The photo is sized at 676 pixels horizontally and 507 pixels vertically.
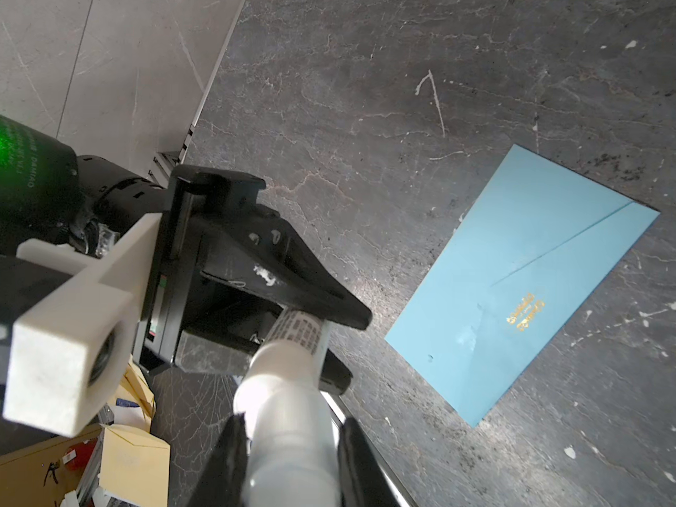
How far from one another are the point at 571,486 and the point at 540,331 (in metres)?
0.114

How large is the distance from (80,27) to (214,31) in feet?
0.713

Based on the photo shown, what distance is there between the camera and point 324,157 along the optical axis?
446 mm

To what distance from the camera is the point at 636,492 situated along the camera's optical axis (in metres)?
0.298

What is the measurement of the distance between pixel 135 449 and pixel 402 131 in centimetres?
70.1

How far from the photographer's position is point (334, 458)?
0.085 m

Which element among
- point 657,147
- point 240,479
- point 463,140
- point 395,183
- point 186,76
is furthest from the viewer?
point 186,76

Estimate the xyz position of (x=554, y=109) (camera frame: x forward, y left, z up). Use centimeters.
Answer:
(31.7, -18.0, 11.6)

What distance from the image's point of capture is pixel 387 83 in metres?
0.397

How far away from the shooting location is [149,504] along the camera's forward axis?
0.639m

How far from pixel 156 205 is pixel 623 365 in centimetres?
34.8

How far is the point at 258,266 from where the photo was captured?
0.150 meters

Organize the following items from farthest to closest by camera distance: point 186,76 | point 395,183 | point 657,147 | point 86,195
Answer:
point 186,76 > point 395,183 > point 657,147 > point 86,195

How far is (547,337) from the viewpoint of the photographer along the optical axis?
32.3 cm

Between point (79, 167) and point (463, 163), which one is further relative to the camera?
point (463, 163)

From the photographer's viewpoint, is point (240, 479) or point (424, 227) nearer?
point (240, 479)

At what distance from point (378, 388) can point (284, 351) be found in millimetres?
306

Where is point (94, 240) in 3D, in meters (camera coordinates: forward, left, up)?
(0.173, 0.129, 0.006)

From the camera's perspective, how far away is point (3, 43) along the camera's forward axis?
0.421m

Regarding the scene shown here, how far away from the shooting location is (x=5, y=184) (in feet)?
0.458

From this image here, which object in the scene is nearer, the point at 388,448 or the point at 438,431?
the point at 438,431

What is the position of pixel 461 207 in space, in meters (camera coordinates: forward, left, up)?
(0.358, -0.117, 0.043)

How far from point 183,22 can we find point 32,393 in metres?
0.651
